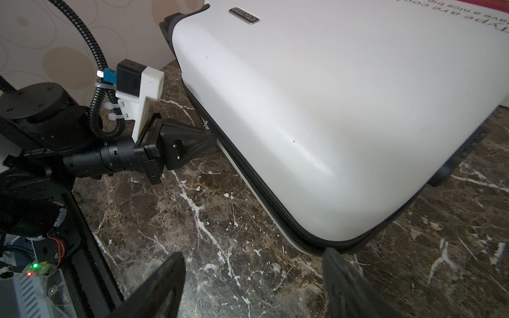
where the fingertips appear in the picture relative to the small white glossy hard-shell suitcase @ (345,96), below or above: below
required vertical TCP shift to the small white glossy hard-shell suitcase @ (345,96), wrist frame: 6.5 cm up
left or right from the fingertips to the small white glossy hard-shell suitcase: right
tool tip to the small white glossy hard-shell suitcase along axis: 8.4 cm
